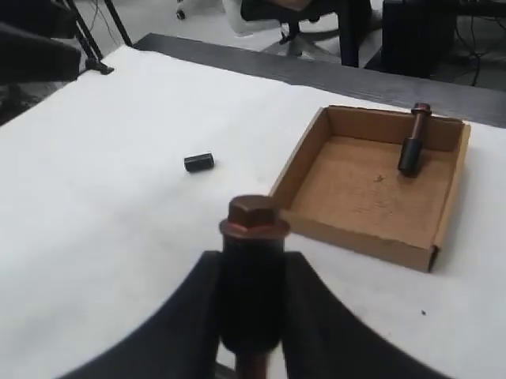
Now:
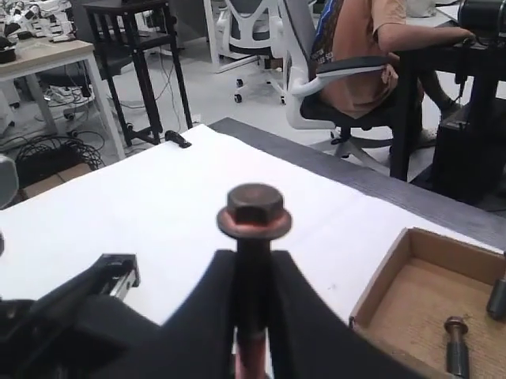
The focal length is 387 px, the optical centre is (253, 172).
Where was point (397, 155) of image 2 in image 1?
[345, 41]
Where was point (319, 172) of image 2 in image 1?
[244, 72]
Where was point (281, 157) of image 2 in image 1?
[206, 64]
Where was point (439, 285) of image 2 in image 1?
[356, 155]
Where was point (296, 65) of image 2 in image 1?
out of view
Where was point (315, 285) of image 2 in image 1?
[242, 181]
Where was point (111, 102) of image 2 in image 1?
hidden
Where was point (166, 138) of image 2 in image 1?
[87, 67]
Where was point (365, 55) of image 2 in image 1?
out of view
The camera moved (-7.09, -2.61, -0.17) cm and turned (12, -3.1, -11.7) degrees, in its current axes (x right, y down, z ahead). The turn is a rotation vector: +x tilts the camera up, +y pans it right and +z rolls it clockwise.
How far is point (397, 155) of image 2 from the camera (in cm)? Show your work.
Same point in image 1: (345, 41)
Lens distortion: small
Corrected for the turn = (345, 41) rotated by (-12, 3.1, 11.7) degrees = (379, 147)
Disparity in x = 379 - 397 = -18 px
Pixels from centre = 379 - 253 = 126 px
Depth = (focal length × move right - pixels from centre × move ahead) / disparity = (387 × (-7.09) - 126 × (-0.17)) / (-18) = (-2743.83 - (-21.42)) / (-18) = -2722.41 / (-18) = 151.2 cm
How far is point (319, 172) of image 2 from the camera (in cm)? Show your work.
Same point in image 1: (244, 72)
Lens distortion: small
Corrected for the turn = (244, 72) rotated by (-12, 3.1, 11.7) degrees = (277, 157)
Disparity in x = 277 - 319 = -42 px
Pixels from centre = 277 - 253 = 24 px
Depth = (focal length × move right - pixels from centre × move ahead) / disparity = (387 × (-7.09) - 24 × (-0.17)) / (-42) = (-2743.83 - (-4.08)) / (-42) = -2739.75 / (-42) = 65.2 cm
